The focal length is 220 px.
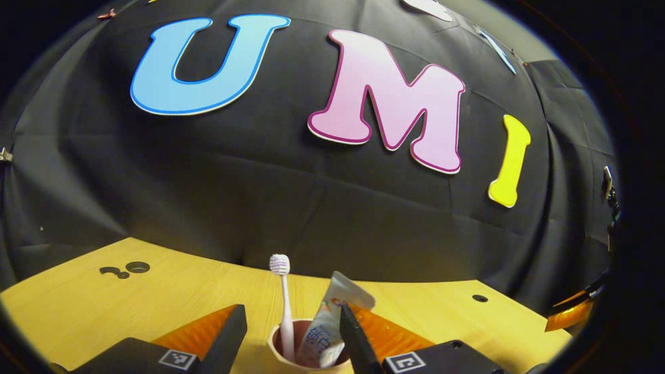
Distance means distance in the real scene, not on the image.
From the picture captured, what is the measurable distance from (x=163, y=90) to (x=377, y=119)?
0.412 meters

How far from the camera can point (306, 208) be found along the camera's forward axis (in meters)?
0.398

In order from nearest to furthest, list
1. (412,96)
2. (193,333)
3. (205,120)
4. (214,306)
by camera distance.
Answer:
(193,333) < (214,306) < (205,120) < (412,96)

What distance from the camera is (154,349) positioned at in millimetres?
41

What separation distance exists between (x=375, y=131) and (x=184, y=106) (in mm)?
353

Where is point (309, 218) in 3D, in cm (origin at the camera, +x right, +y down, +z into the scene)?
(-4.4, 6.8, 40.5)

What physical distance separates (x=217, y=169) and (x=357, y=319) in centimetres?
35.5

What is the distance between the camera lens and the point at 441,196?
440 mm

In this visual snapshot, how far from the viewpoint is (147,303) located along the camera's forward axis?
6.86 inches

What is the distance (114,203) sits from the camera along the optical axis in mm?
306

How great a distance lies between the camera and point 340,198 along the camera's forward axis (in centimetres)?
40.4

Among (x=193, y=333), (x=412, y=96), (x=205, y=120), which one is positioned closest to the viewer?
(x=193, y=333)

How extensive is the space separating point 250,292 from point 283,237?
0.139 m

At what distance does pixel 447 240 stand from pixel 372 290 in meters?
0.233

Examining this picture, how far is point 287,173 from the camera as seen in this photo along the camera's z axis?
1.232 feet

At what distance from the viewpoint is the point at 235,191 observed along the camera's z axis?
1.204ft

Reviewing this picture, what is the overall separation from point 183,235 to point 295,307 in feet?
0.970

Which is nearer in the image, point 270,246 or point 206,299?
point 206,299

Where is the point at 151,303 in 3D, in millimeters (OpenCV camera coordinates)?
(-252, 183, 180)

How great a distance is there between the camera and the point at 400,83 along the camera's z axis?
1.233 ft

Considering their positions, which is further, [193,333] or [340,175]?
[340,175]

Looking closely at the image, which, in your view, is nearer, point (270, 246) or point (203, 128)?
point (203, 128)

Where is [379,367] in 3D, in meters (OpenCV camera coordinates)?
(0.026, 0.086, 0.060)
